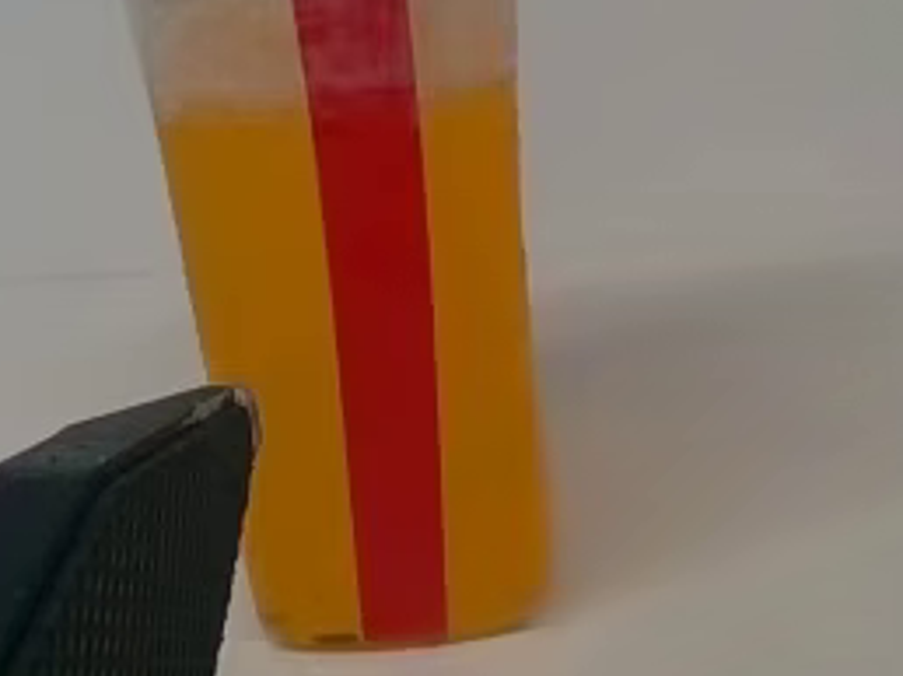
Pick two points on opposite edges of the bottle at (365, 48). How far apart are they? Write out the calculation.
Actual span ≈ 4.2 cm
Edge pixels: (145, 62), (512, 40)
Apparent span = √((512 - 145)² + (62 - 40)²) = 368 px
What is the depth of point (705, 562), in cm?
20.9
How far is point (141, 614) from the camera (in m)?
0.079
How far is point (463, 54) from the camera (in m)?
0.158
